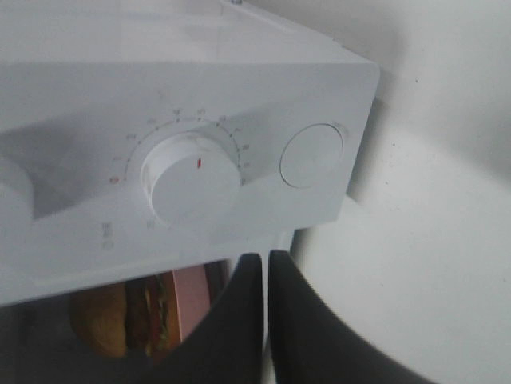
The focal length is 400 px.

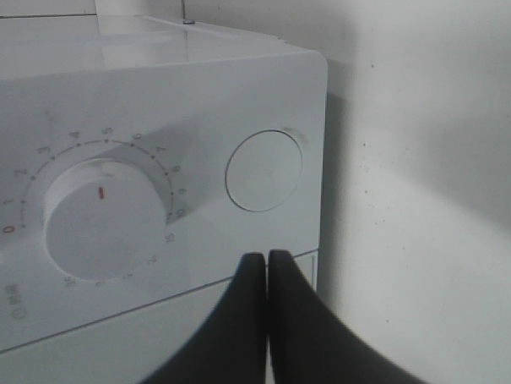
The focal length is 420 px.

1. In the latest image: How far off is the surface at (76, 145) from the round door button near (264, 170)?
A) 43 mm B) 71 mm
B
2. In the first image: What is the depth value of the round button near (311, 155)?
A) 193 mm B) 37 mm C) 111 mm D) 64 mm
A
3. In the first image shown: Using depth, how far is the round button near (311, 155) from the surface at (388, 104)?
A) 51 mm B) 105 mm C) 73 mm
A
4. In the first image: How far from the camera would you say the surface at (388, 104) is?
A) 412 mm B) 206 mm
B
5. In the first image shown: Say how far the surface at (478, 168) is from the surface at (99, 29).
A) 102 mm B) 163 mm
B
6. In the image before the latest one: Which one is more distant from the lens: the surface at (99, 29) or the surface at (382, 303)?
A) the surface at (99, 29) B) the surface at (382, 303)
B
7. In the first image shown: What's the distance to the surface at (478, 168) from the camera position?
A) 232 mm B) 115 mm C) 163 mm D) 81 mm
C
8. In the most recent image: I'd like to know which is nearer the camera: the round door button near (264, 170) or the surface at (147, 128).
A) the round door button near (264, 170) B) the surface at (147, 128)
B
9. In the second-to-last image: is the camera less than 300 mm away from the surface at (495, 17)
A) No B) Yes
B
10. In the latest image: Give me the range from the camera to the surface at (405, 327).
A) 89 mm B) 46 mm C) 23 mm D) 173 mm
D
